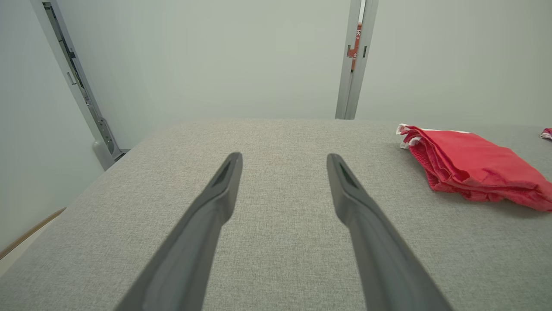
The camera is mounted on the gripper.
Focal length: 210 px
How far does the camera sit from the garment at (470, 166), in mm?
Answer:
253 mm.
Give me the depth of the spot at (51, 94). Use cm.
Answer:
52.8 cm.
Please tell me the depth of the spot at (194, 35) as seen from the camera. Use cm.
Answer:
69.8 cm.
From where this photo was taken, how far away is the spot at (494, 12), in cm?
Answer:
60.1 cm.
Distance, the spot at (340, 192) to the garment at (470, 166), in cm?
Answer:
27.2 cm.
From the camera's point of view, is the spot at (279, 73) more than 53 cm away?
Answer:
Yes.
